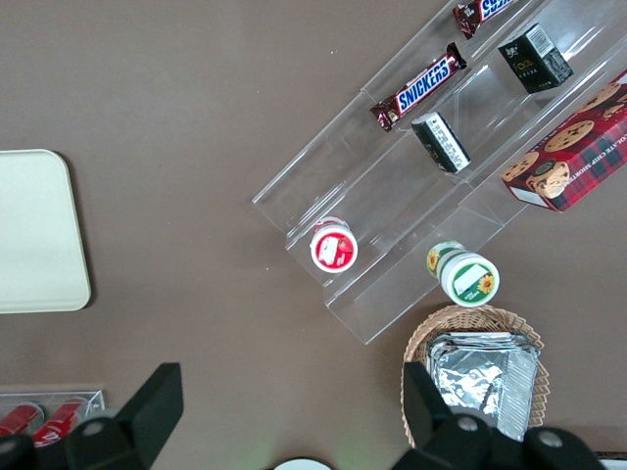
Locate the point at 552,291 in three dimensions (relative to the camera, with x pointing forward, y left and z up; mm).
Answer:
(623, -370, -94)

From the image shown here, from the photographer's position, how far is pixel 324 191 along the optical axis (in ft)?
1.916

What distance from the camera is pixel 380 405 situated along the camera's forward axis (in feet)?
2.192

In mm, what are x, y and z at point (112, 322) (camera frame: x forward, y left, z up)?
(631, 335, -146)

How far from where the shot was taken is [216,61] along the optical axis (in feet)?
1.768

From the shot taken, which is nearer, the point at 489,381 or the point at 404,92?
the point at 404,92

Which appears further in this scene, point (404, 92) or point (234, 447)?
point (234, 447)

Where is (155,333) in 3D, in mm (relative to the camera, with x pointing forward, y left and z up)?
(635, 267, -165)

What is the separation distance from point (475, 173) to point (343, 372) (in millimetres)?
381

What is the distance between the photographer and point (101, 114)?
55.4 centimetres

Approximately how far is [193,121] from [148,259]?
0.734ft

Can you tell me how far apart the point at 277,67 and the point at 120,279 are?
0.403 meters

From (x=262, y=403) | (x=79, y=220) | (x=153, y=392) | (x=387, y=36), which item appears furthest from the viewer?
(x=262, y=403)

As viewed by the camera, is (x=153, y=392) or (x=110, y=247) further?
(x=110, y=247)

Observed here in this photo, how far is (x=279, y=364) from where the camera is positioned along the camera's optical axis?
0.648 m

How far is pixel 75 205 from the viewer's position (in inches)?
22.94

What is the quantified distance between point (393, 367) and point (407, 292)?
0.203 metres

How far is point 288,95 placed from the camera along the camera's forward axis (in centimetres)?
55.0

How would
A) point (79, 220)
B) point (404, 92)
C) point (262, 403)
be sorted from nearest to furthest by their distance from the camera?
point (404, 92), point (79, 220), point (262, 403)

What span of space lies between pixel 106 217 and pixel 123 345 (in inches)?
8.41

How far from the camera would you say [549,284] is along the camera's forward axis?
620 mm

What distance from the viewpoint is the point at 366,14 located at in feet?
1.735

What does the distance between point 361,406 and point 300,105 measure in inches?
19.84
